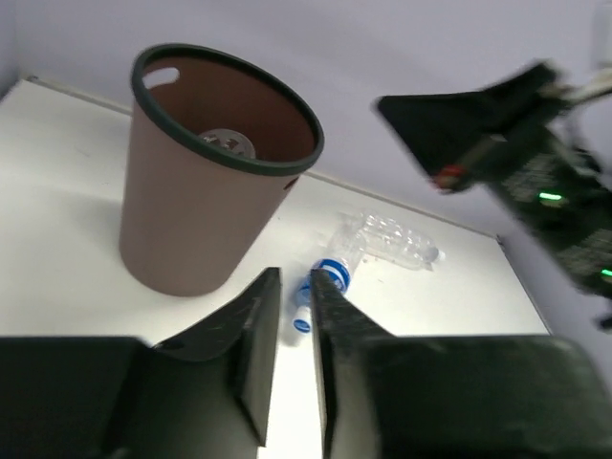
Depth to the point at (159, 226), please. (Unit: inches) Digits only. 15.0
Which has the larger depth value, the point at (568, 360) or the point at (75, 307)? point at (75, 307)
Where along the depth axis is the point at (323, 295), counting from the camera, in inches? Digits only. 4.3
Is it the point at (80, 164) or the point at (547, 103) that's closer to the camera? point at (547, 103)
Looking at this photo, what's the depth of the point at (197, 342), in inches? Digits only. 2.9
